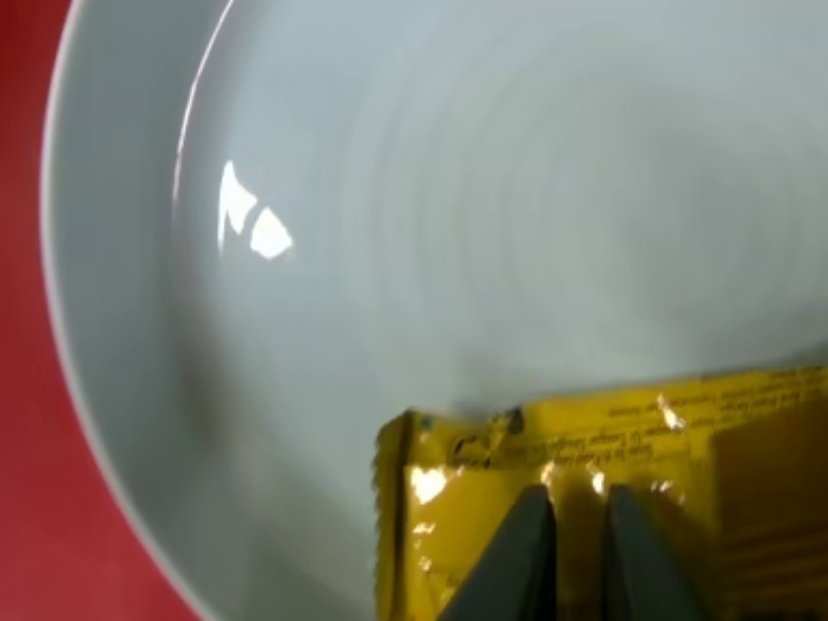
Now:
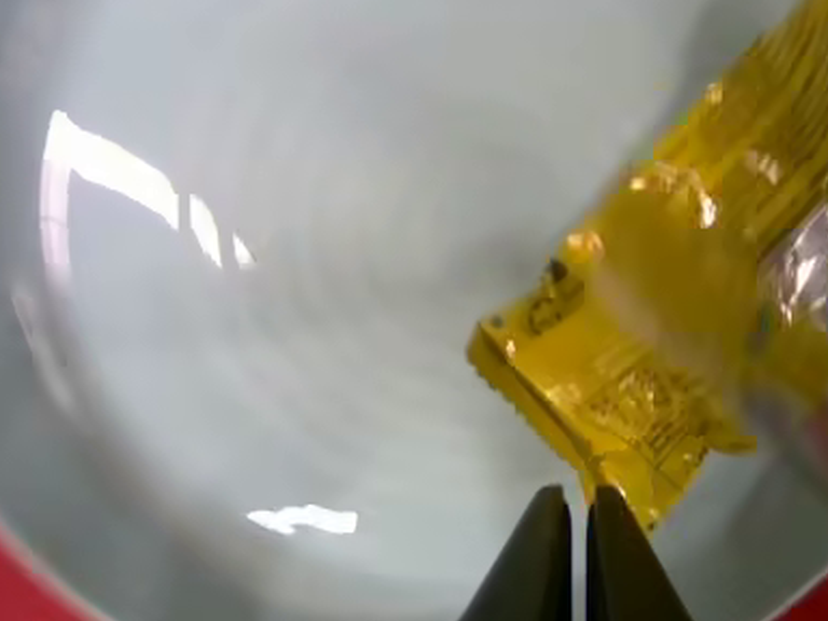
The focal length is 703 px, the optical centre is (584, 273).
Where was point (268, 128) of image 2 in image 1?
[494, 60]
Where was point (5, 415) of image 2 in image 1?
[119, 245]
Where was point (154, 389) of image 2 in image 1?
[268, 282]
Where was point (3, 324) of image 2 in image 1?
[156, 153]
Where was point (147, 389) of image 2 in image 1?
[261, 280]
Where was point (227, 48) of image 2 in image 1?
out of view
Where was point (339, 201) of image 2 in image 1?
[535, 155]
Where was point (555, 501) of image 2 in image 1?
on the gripper
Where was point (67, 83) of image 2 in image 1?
out of view
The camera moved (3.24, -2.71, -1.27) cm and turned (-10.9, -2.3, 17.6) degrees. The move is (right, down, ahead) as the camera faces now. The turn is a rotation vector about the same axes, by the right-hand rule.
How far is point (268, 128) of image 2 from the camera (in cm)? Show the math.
In image 1: (494, 60)
Lens distortion: small
Corrected for the turn = (494, 60) rotated by (10.9, 2.3, -17.6) degrees = (431, -56)
Shift in y = -56 - 128 = -184 px
Pixels from centre = -56 - 273 = -329 px
Depth = (focal length * move down - pixels from centre * move ahead) / shift = (703 * (-2.71) - (-329) * (-1.27)) / (-184) = (-1905.13 - 417.83) / (-184) = -2322.96 / (-184) = 12.6 cm
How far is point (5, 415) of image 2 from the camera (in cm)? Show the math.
In image 1: (119, 245)
Lens distortion: too large to triangulate
Depth: about 11.7 cm
